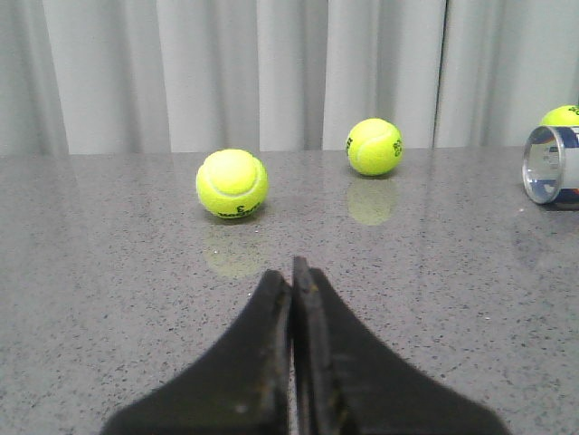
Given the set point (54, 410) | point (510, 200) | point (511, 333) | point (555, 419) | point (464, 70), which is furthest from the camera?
point (464, 70)

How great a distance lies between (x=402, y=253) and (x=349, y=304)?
8.5 centimetres

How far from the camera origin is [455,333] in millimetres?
273

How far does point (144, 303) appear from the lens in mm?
321

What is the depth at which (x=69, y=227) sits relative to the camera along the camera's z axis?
460mm

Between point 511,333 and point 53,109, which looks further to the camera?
point 53,109

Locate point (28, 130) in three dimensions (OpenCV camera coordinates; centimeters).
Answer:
(-40.7, -10.4, 69.5)

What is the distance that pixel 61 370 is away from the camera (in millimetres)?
262

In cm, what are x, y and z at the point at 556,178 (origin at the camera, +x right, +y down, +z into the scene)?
(25.4, -1.7, 42.6)

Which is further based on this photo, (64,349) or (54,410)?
(64,349)

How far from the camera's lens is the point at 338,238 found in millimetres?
400

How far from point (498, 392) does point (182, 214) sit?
34.0 centimetres

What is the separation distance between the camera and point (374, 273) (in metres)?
0.343

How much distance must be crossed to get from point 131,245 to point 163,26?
0.350 meters

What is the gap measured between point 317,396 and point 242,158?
366mm

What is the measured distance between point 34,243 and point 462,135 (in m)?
0.570

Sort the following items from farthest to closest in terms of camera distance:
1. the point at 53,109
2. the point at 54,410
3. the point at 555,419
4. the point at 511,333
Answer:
the point at 53,109 > the point at 511,333 > the point at 54,410 > the point at 555,419

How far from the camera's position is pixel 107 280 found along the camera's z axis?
35.4cm

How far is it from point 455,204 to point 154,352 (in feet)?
1.072

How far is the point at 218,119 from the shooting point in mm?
677

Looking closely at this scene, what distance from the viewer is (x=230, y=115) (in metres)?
0.681

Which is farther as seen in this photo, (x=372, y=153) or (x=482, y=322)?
(x=372, y=153)

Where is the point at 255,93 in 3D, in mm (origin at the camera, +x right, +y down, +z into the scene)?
(-51, -153, 657)
